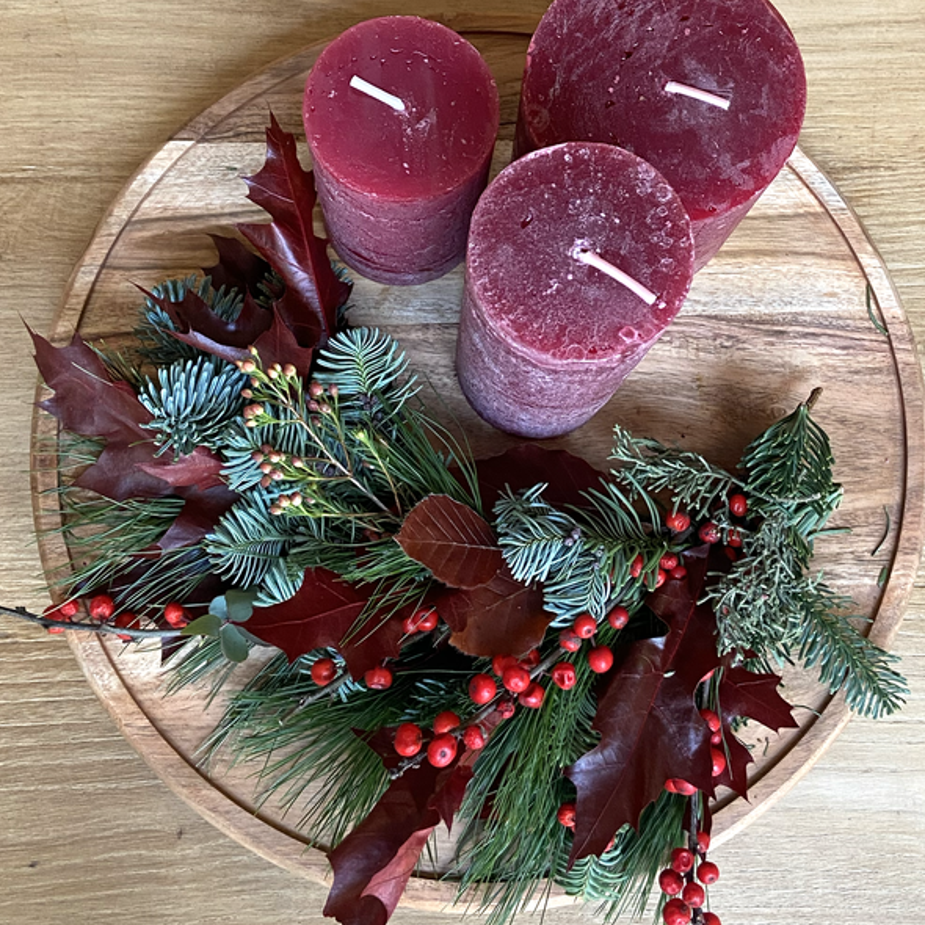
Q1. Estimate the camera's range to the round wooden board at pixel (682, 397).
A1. Depth: 0.625 m.

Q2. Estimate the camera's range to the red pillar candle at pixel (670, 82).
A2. Depth: 0.524 m.

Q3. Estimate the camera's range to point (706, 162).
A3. Depth: 0.522 m.

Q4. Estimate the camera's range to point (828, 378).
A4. Depth: 0.628 m.

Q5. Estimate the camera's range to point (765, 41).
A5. Depth: 0.525 m.

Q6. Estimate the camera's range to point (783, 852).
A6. Depth: 0.676 m.

